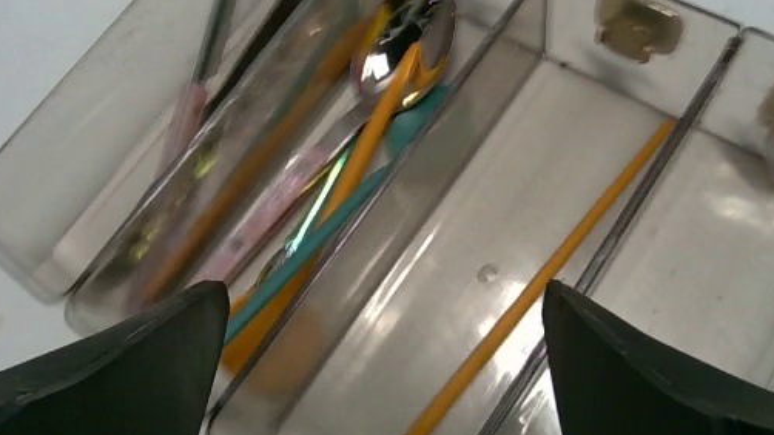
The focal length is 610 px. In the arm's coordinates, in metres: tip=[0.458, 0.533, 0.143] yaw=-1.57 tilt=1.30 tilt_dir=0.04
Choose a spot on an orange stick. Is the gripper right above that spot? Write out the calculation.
Orange stick: at (481, 354)
Spot straight below the gripper: (433, 379)
Offset right in the picture ≈ 0.021 m
Offset up in the picture ≈ 0.009 m
Picture right, in the arm's axes = (cos(yaw), sin(yaw)) = (cos(-1.57), sin(-1.57)) = (0.001, -1.000)
Picture up, in the arm's axes = (-sin(yaw), cos(yaw)) = (1.000, 0.001)
Move = offset right * picture right + offset up * picture up = 0.021 * (0.001, -1.000) + 0.009 * (1.000, 0.001) = (0.009, -0.021) m
New position = tip + move = (0.458, 0.533) + (0.009, -0.021) = (0.467, 0.512) m
Length of the move = sqrt(0.009^2 + (-0.021)^2) = 0.023 m
Lined up (within 0.02 m)? 0.023 >= 0.02, so no
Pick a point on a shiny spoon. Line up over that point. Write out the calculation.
Shiny spoon: at (417, 13)
Spot straight below the gripper: (433, 379)
Offset right in the picture ≈ -0.002 m
Offset up in the picture ≈ 0.164 m
Picture right, in the arm's axes = (cos(yaw), sin(yaw)) = (cos(-1.57), sin(-1.57)) = (0.001, -1.000)
Picture up, in the arm's axes = (-sin(yaw), cos(yaw)) = (1.000, 0.001)
Move = offset right * picture right + offset up * picture up = -0.002 * (0.001, -1.000) + 0.164 * (1.000, 0.001) = (0.164, 0.002) m
New position = tip + move = (0.458, 0.533) + (0.164, 0.002) = (0.622, 0.535) m
Length of the move = sqrt(0.164^2 + 0.002^2) = 0.164 m
Already lined up (within 0.02 m)? 0.164 >= 0.02, so no
